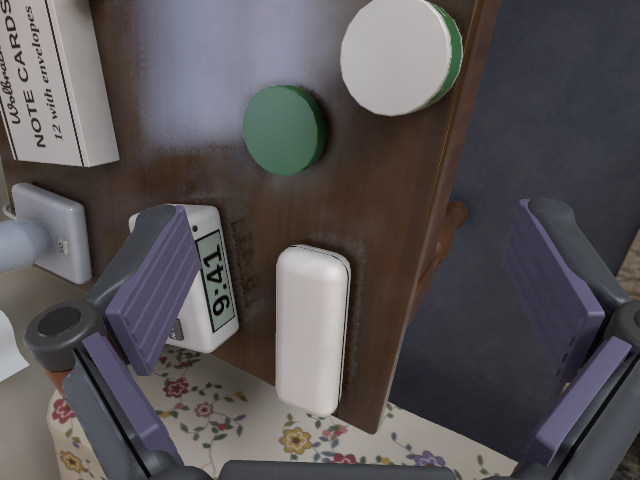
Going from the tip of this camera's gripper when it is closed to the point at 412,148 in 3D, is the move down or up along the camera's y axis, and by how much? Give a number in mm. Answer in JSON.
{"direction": "up", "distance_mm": 60}

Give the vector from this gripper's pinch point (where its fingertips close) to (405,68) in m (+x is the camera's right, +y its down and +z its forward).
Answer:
(0.039, -0.094, 0.110)

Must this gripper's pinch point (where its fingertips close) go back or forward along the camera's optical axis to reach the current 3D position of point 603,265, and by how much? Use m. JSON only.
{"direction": "back", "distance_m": 0.035}

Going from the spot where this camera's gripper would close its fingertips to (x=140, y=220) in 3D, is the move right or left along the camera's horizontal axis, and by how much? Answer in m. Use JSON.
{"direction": "left", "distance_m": 0.059}

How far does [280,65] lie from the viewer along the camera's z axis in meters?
0.324

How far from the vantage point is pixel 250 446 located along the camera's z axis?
2.228 feet

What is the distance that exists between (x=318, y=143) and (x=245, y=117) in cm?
6.3

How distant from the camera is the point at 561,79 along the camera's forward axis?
71.6 centimetres

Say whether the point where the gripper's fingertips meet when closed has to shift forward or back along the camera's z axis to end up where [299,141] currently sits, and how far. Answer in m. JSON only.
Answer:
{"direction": "forward", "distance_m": 0.186}

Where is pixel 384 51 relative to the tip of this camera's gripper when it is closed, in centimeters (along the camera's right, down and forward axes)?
(2.8, -10.4, 11.2)

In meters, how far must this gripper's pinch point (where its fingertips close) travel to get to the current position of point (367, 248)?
0.208

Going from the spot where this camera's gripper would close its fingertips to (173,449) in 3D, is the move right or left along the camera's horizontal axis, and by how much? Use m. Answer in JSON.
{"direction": "left", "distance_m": 0.036}

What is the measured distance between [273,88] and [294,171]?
2.40 inches

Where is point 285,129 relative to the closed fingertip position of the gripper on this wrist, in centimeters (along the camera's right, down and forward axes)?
(-3.4, -7.9, 18.8)

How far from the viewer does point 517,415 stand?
955 mm

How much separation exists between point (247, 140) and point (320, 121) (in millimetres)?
63

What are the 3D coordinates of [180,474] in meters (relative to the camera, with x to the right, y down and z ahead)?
(-0.021, 0.036, 0.068)

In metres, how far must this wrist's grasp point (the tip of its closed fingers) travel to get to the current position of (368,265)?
0.214

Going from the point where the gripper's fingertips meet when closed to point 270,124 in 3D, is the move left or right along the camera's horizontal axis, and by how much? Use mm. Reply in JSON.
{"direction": "left", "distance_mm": 45}

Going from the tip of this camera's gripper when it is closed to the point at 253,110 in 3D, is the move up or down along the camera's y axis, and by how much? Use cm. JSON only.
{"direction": "up", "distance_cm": 9.5}
